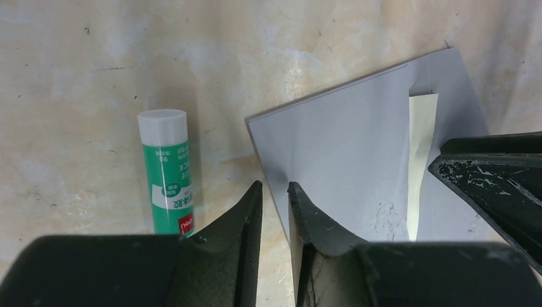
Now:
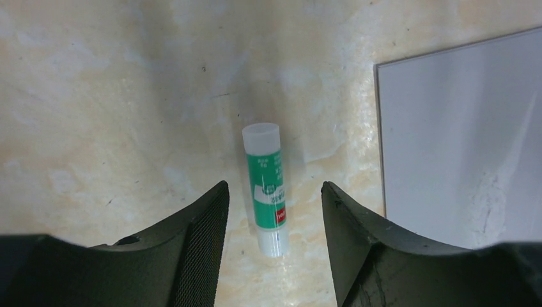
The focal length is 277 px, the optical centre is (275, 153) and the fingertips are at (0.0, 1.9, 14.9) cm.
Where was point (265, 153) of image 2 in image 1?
[166, 144]
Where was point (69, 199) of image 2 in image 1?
out of view
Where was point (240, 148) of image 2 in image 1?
[136, 138]
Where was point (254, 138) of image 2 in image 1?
[152, 124]
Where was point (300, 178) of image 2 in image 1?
[213, 179]
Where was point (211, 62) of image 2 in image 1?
[98, 23]
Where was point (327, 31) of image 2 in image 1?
[249, 7]
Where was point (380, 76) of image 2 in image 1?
[306, 67]
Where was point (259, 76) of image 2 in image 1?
[163, 50]
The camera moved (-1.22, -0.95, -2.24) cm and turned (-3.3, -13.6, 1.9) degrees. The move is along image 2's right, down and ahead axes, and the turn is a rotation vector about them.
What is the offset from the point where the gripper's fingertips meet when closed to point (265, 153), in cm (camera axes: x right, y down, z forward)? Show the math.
Same point in image 1: (166, 144)
Lens distortion: small
Corrected for the turn = (166, 144) rotated by (3.3, 13.6, -1.9) degrees = (236, 131)
Parallax in x = 236 - 265 = -29 px
Pixels from centre = 236 - 275 = -39 px
Depth = (focal length · move right - pixels from centre · move ahead) / parallax = (277 · (-1.22) - (-39) · (-2.24)) / (-29) = (-337.94 - 87.36) / (-29) = -425.3 / (-29) = 14.7 cm
Right of the camera = (x - centre x) · depth / focal length = (265 - 275) · 14.7 / 277 = -0.5 cm
Down from the camera = (y - centre y) · depth / focal length = (153 - 153) · 14.7 / 277 = 0.0 cm
From the fingertips = (right, down, depth) - fingertips = (-0.5, 0.0, 14.7) - (0.0, 1.9, 14.9) = (-0.5, -1.9, -0.2) cm
Is that point where the fingertips would close? maybe
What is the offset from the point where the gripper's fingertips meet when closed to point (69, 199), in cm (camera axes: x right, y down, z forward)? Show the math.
Same point in image 1: out of view, so can't triangulate
Estimated depth ≈ 16.6 cm
Right of the camera ≈ -12.5 cm
Down from the camera ≈ 2.8 cm
From the fingertips = (right, down, depth) - fingertips = (-12.5, 2.8, 16.6) - (0.0, 1.9, 14.9) = (-12.5, 0.9, 1.7) cm
Is that point where the fingertips would close? no
